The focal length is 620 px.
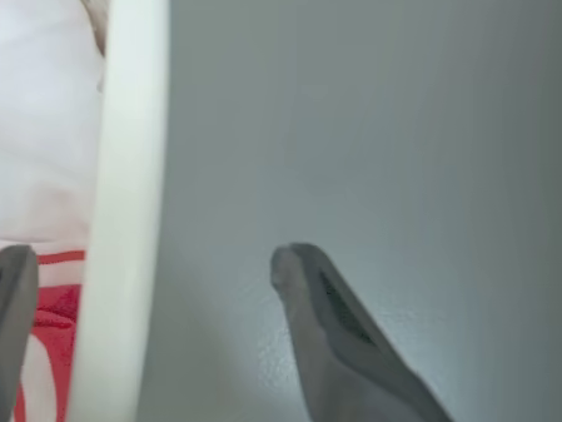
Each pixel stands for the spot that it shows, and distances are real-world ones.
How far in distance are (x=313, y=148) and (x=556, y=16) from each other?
0.107 metres

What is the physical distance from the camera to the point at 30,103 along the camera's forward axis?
18.9 centimetres

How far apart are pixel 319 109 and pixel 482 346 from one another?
0.339ft

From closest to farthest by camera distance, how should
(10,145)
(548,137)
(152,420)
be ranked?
(10,145) → (152,420) → (548,137)

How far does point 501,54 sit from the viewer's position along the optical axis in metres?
0.258

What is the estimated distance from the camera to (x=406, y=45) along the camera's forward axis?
255 mm

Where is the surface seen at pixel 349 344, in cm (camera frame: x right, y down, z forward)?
(0.9, 1.8, 8.9)

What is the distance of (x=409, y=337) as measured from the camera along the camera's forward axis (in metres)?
0.234

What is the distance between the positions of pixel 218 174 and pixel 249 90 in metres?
0.036

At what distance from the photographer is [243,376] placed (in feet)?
0.737

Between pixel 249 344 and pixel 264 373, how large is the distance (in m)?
0.011

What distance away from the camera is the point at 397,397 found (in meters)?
0.080

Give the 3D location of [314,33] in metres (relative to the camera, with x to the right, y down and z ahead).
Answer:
(0.013, -0.071, 0.253)

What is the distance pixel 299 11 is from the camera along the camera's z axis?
255mm

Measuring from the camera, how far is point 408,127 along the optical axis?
24.9 centimetres

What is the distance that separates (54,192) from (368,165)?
0.120 metres

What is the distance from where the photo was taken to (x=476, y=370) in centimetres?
23.4

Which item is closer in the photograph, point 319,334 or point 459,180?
point 319,334

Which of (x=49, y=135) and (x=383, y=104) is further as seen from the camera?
(x=383, y=104)

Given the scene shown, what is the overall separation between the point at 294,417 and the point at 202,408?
33mm

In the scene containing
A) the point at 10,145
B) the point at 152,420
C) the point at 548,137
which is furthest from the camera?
the point at 548,137

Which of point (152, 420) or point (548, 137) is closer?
point (152, 420)

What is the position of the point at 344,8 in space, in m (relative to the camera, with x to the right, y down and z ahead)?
(0.025, -0.081, 0.256)
